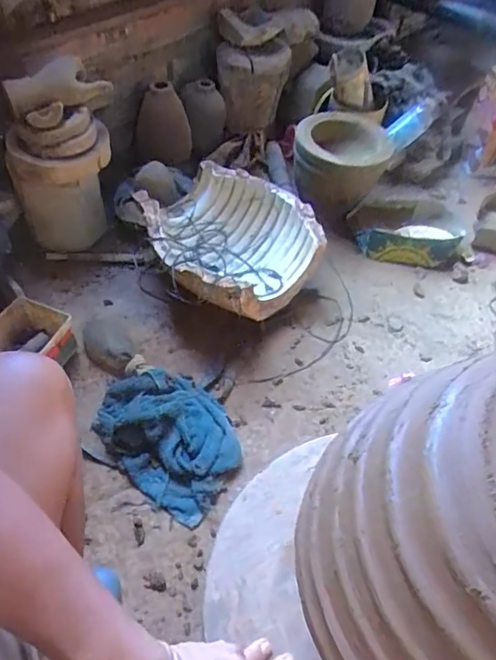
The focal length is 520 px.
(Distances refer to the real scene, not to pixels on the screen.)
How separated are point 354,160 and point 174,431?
0.70 m

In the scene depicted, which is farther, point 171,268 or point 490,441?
point 171,268

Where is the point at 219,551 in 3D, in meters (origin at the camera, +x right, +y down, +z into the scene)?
(-0.030, 0.232, 0.529)

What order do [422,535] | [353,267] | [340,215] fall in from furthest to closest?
[340,215], [353,267], [422,535]

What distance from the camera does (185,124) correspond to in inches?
52.64

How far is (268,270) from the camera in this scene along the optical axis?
1.09 m

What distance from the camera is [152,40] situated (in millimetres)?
1282

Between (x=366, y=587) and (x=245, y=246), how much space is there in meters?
0.92

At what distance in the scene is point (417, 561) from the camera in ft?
0.88

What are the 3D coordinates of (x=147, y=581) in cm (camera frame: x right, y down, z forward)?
(-15.1, 37.6, 74.4)

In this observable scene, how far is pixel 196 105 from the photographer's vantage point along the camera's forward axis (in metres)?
1.36

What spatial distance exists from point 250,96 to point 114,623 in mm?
1266

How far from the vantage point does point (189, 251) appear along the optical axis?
104.2cm

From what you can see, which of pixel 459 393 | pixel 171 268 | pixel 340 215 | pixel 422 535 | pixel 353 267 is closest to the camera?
pixel 422 535

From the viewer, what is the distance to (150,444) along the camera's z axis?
848mm

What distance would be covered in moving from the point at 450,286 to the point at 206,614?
93.9cm

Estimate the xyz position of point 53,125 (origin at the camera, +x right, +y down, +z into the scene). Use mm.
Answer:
(-366, -380, 980)

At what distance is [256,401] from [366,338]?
279mm

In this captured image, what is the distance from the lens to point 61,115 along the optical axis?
3.159 ft

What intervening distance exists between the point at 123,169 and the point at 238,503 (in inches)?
43.08

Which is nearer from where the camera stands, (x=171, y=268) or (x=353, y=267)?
(x=171, y=268)

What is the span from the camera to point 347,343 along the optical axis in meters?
1.07
